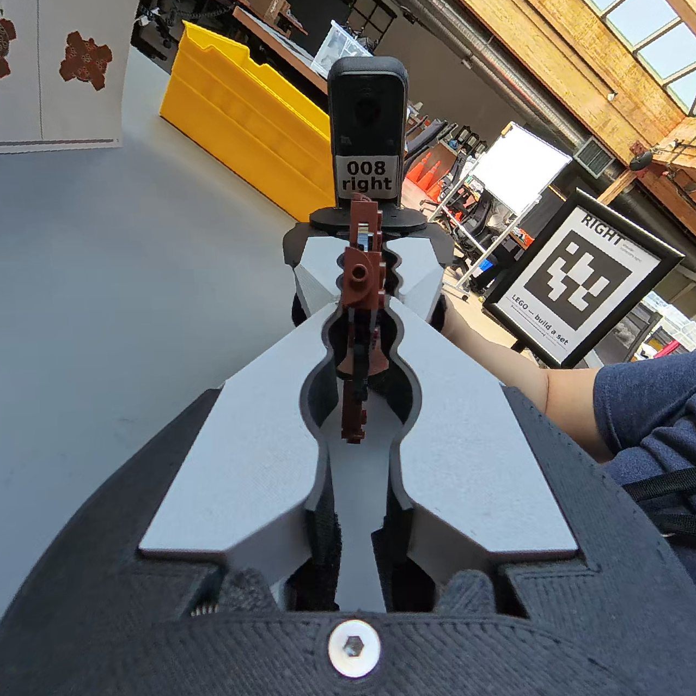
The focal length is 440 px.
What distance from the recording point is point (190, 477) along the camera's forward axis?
0.254ft

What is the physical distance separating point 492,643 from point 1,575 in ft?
0.537

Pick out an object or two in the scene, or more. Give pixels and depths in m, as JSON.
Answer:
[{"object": "yellow bin", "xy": [239, 124], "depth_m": 0.514}, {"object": "flat reddish-brown lego assembly", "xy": [359, 280], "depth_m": 0.120}, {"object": "grey table", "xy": [43, 302], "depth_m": 0.232}, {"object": "framed sign", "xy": [582, 280], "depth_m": 0.870}]

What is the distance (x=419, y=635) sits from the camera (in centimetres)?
5.1

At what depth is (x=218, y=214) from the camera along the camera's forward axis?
0.436 m

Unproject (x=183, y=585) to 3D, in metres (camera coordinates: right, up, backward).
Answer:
(-0.022, -0.032, -0.062)

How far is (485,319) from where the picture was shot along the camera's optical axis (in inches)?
62.60

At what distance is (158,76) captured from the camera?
2.082 ft

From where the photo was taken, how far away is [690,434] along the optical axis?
0.315 metres

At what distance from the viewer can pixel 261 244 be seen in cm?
44.8

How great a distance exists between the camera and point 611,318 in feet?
2.733

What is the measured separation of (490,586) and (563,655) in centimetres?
1.1

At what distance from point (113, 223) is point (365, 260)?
0.271 metres

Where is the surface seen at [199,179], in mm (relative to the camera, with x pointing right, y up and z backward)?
(-156, 180, -469)

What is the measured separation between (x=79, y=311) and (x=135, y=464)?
0.650 feet
